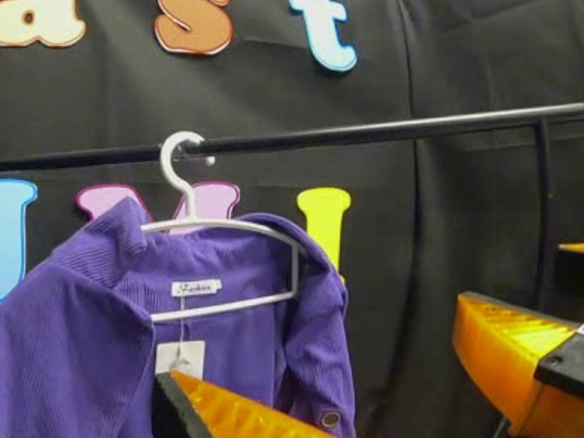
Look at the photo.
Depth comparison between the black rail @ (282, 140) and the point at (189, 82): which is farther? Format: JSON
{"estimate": "point at (189, 82)"}
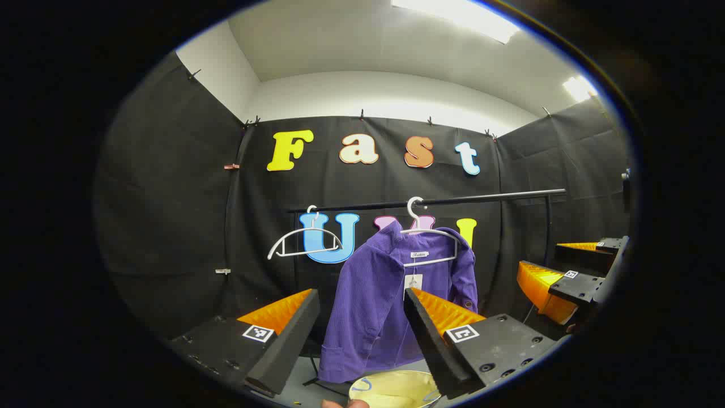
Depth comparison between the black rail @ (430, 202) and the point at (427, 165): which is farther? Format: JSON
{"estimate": "point at (427, 165)"}
